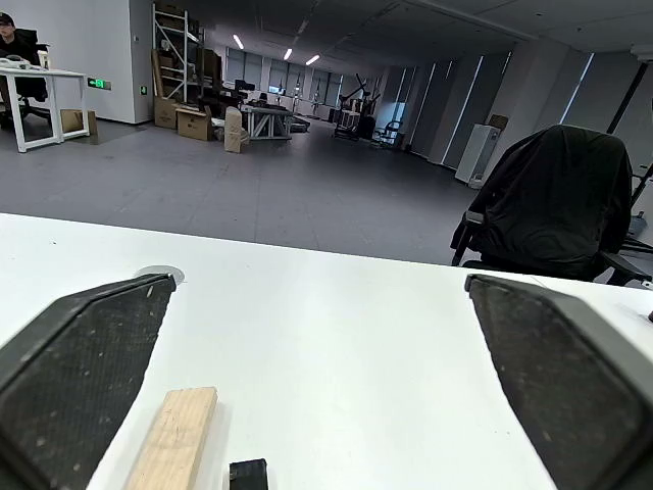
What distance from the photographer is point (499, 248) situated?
4.084 feet

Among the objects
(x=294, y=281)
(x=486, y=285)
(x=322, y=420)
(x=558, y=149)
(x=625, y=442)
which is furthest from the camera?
(x=558, y=149)

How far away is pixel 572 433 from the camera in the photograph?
6.3 cm

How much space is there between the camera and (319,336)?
1.182 ft

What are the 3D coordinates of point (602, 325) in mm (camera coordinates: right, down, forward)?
(60, 13, 66)

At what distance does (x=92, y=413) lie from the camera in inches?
2.74

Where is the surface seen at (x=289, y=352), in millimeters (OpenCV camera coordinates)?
(-35, 94, 330)

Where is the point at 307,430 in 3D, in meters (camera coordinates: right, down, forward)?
(-0.012, 0.138, 0.259)

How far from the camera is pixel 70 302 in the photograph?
6.7 cm

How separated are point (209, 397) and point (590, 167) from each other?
1.476 metres

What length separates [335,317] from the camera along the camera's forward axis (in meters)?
0.396

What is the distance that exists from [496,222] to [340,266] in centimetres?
99.2

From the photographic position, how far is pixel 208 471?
0.218 m

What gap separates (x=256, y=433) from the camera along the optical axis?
24.8 cm

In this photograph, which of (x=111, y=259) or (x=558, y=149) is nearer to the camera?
(x=111, y=259)

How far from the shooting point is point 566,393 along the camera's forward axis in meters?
0.065

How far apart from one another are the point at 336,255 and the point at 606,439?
1.613 ft

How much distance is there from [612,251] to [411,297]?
1.249 metres

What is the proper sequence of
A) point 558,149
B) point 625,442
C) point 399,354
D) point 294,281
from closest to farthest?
point 625,442 → point 399,354 → point 294,281 → point 558,149

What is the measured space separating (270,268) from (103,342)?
0.397m

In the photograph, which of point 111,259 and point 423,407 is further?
point 111,259

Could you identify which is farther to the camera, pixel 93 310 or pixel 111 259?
pixel 111 259

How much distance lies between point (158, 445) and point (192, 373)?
0.075m
